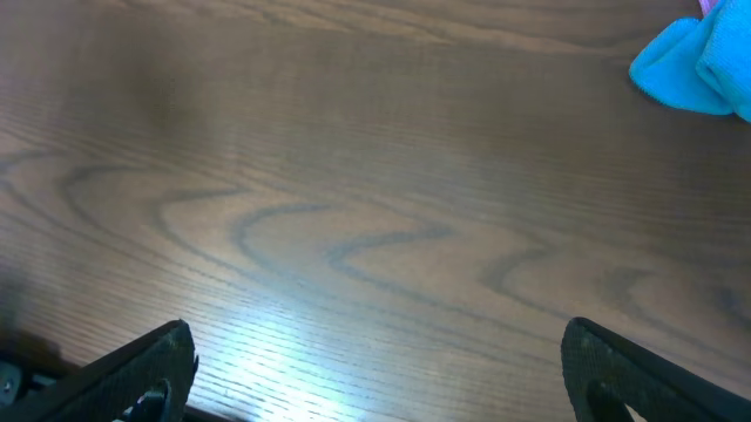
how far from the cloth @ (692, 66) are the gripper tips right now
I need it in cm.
It's 36 centimetres.
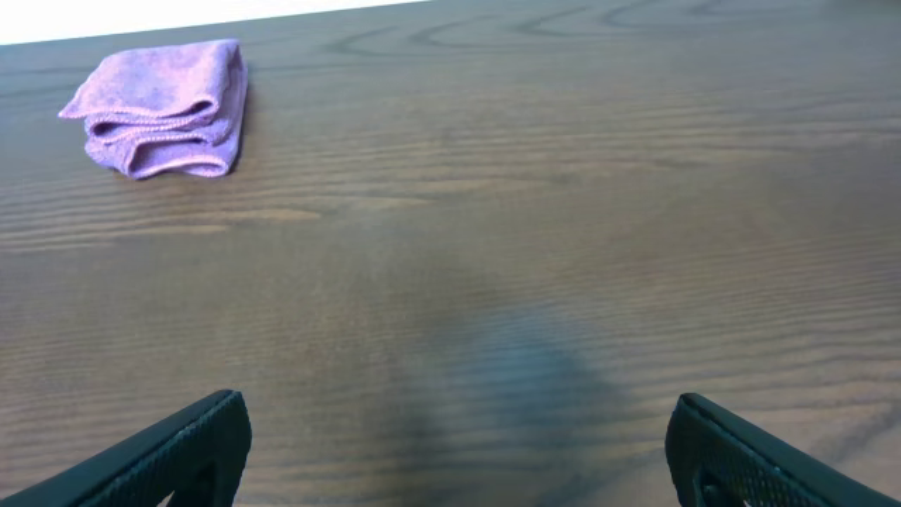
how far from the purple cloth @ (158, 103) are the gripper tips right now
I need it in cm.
It's 35 centimetres.
